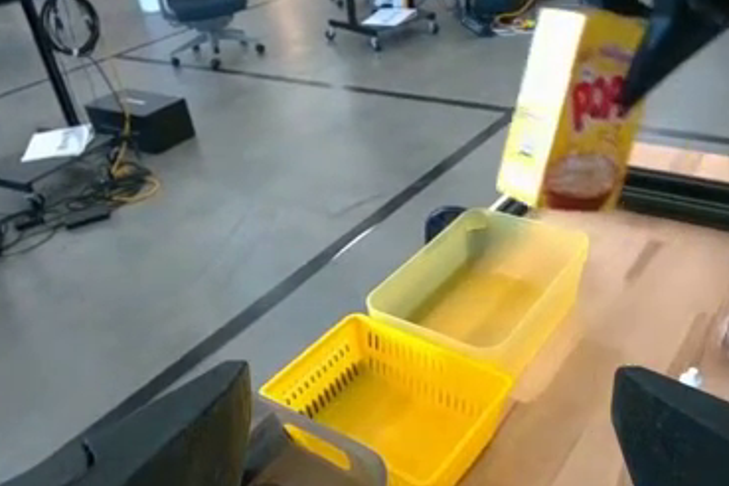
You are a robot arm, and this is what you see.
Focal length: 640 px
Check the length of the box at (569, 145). 11.8 centimetres.
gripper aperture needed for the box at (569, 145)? 8.0 centimetres.
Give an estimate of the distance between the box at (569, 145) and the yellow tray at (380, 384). 24.7 centimetres.
